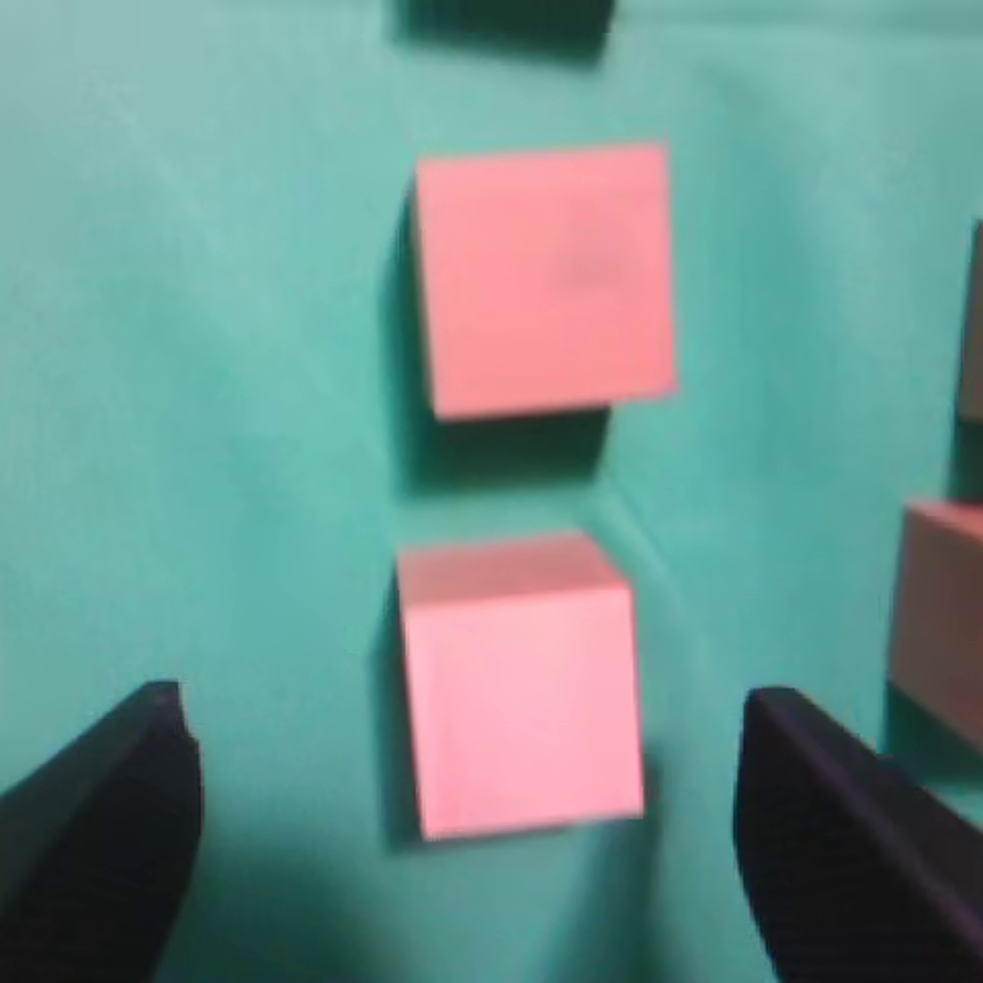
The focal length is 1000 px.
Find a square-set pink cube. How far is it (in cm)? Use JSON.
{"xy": [519, 629], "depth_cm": 12.8}
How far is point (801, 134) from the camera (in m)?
0.150
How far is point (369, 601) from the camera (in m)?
0.155
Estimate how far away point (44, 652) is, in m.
0.152
